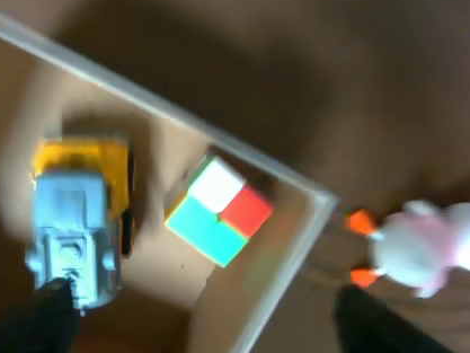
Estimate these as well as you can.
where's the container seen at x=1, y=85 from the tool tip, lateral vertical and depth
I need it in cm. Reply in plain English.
11.8 cm to the left, 3.1 cm up and 14.1 cm forward in the gripper frame.
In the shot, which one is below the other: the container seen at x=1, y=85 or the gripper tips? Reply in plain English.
In the shot, the gripper tips are below the container seen at x=1, y=85.
